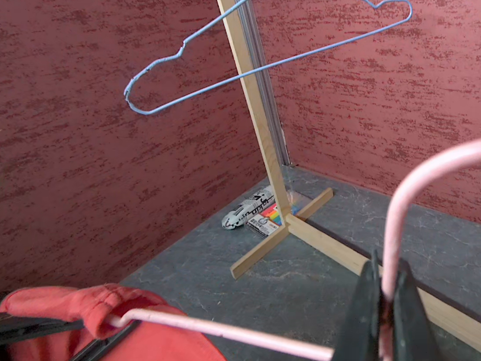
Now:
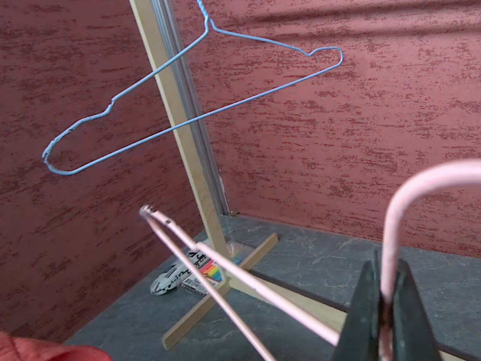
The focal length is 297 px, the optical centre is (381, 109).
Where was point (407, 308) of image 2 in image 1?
on the gripper
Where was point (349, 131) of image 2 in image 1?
[409, 93]
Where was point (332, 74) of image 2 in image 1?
[395, 31]
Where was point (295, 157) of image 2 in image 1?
[352, 116]
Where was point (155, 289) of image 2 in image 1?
[225, 224]
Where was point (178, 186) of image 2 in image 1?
[245, 134]
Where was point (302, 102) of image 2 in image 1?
[362, 60]
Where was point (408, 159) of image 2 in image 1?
[473, 128]
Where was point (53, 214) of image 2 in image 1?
[145, 148]
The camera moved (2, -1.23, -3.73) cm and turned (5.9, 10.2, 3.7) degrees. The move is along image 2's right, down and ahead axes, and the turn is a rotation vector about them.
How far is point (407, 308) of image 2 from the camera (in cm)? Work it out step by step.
Match in image 1: it moves with the camera, so can't triangulate
Depth: about 7.4 cm
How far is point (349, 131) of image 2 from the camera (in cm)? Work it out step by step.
Match in image 1: (409, 93)
Lens distortion: small
Corrected for the turn = (409, 93) rotated by (-5.9, -10.2, -3.7) degrees = (356, 124)
Disparity in x = 356 - 349 = 7 px, too small to triangulate
Depth: about 67.0 cm
